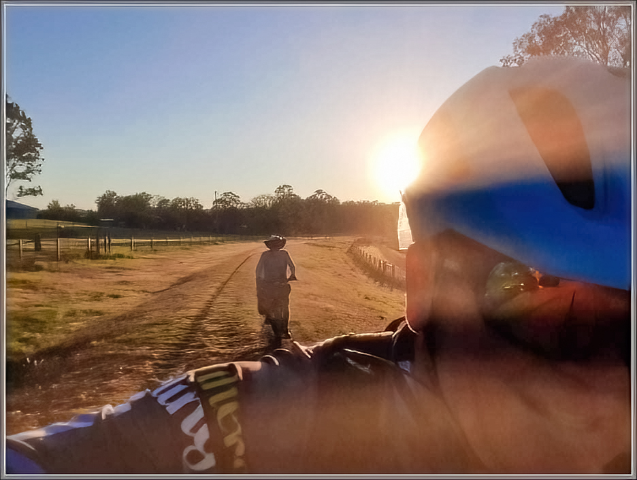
how far the point at 607,143 from the point at 544,362
[m]

0.170 m

Tell me: the point at 506,360 or the point at 607,143, which is nearer the camera?

the point at 607,143

Depth estimate for the helmet at 533,169, please. [m]

0.318 m

How far does the camera sit from the point at 544,362? [m]

0.340 m

